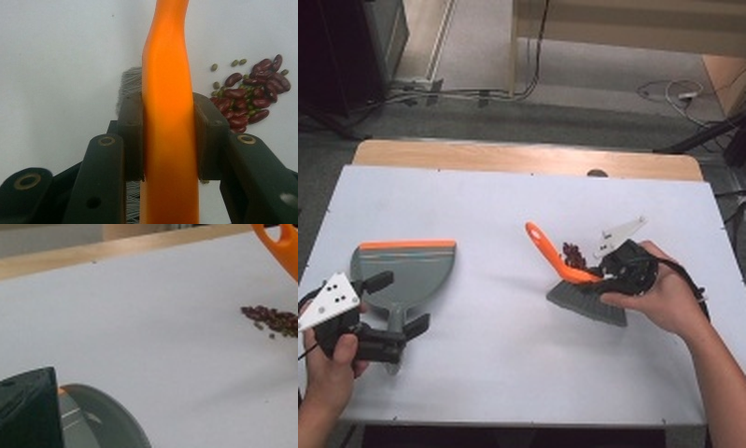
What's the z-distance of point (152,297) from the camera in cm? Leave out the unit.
42
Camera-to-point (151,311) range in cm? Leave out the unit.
39
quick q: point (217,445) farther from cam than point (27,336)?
no
